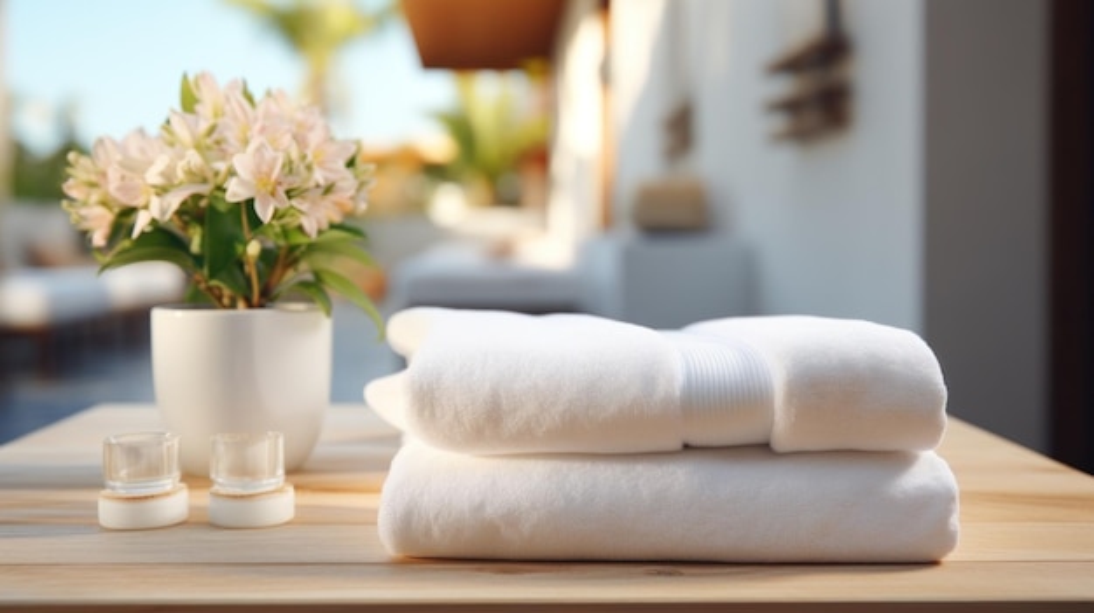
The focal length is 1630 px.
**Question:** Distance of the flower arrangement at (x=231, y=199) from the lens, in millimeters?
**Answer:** About 1131 millimeters.

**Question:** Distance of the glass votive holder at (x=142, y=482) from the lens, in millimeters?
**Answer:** About 1062 millimeters.

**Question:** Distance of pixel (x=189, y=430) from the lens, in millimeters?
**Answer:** About 1210 millimeters.

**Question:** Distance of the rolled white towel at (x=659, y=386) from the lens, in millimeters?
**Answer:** About 980 millimeters.

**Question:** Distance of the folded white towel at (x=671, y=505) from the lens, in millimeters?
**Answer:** About 984 millimeters.

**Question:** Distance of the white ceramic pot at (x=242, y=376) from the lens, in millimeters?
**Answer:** About 1199 millimeters.

